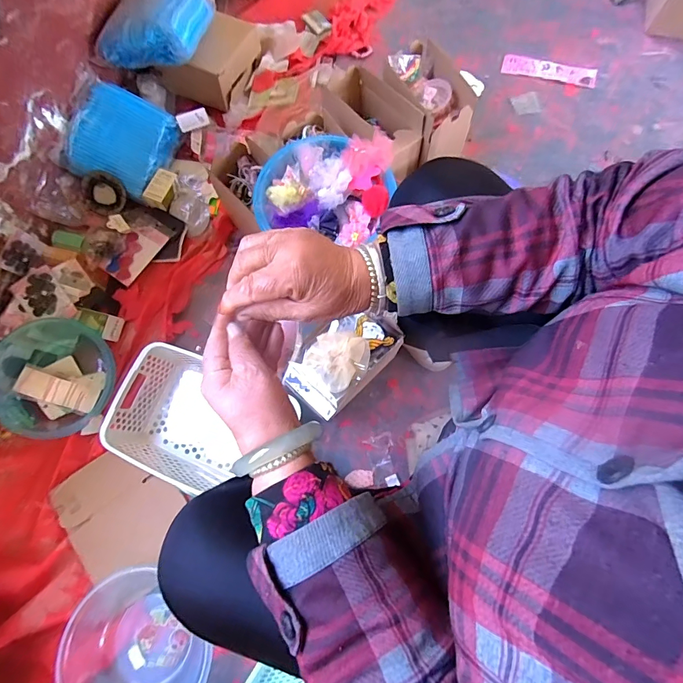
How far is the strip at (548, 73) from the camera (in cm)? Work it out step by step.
Opposite edges: (502, 63), (596, 79)
Real size ~ 24.7 cm
Size in the image = sqrt((596 - 502)**2 + (79 - 63)**2) = 95 px
Focal length ~ 390 px
Depth = focal length * real size / size in the image = 390 * 24.7 / 95 = 101.4 cm
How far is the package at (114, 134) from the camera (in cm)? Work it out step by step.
Opposite edges: (74, 113), (172, 162)
Real size ~ 24.9 cm
Size in the image = sqrt((172 - 74)**2 + (162 - 113)**2) = 110 px
Depth = focal length * real size / size in the image = 390 * 24.9 / 110 = 88.3 cm
